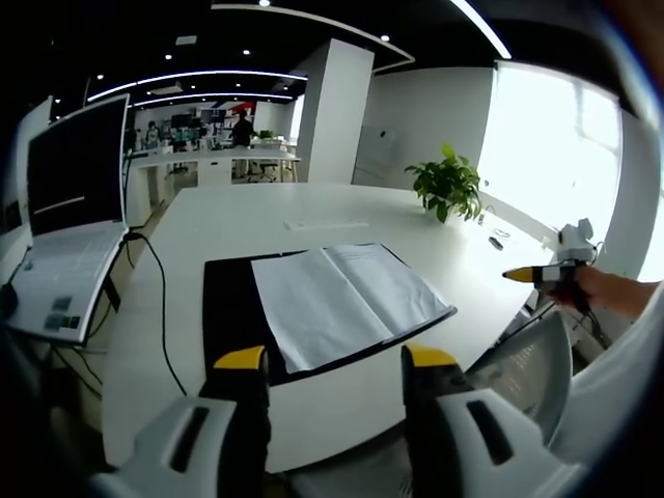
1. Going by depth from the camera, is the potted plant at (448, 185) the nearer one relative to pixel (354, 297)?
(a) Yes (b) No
(b)
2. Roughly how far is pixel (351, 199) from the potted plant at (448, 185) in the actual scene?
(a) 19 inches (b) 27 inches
(a)
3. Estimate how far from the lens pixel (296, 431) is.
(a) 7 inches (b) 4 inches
(a)
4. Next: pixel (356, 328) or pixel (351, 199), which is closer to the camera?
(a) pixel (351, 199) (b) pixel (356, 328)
(b)
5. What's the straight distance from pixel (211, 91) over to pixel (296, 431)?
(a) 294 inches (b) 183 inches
(a)
